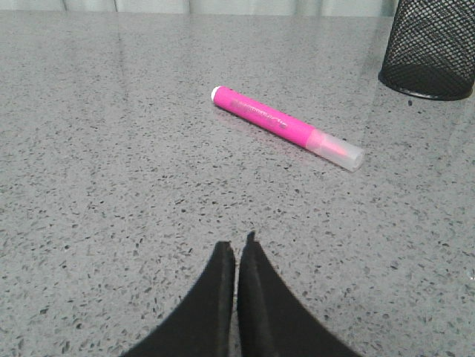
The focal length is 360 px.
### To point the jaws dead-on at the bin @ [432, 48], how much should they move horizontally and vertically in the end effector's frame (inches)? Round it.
Right 7 in and up 2 in

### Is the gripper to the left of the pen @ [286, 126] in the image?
Yes

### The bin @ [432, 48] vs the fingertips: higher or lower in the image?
Higher

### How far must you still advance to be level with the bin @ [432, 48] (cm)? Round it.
24 cm

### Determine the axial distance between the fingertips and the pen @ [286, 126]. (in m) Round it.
0.15 m

